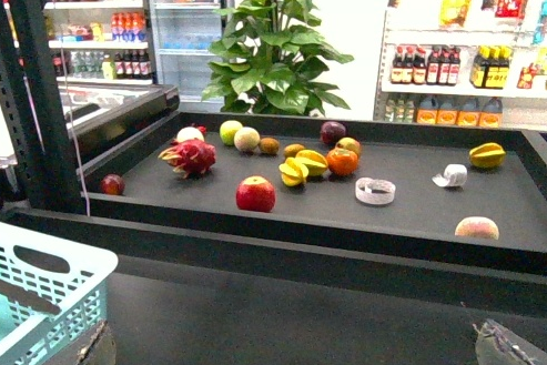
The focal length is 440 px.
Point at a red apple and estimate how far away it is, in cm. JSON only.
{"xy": [256, 193], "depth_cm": 102.1}
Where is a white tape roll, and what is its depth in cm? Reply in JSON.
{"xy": [375, 191], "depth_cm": 111.0}
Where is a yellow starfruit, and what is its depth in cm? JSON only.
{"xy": [299, 169], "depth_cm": 116.9}
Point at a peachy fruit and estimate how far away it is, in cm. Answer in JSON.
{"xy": [477, 227], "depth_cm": 88.4}
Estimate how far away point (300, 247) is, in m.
0.798
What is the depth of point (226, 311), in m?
0.746
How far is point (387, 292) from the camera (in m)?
0.769
